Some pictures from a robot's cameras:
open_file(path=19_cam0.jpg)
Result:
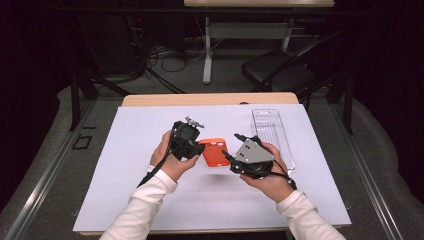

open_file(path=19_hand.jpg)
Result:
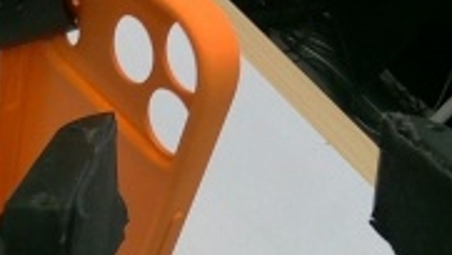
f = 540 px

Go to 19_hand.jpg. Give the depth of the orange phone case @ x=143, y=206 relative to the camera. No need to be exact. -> 14 centimeters, roughly.
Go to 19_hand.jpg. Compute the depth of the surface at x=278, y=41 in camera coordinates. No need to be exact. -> Somewhere near 196 centimeters.
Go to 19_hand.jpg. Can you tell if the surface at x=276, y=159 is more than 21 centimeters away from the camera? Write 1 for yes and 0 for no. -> 1
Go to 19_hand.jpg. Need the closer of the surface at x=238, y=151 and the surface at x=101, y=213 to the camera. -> It's the surface at x=101, y=213.
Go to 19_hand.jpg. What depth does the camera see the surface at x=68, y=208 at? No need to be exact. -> Approximately 7 centimeters.
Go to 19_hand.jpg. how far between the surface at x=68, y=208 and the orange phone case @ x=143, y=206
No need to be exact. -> ~8 centimeters
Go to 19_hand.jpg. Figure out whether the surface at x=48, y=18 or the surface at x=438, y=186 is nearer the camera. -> The surface at x=438, y=186 is in front.
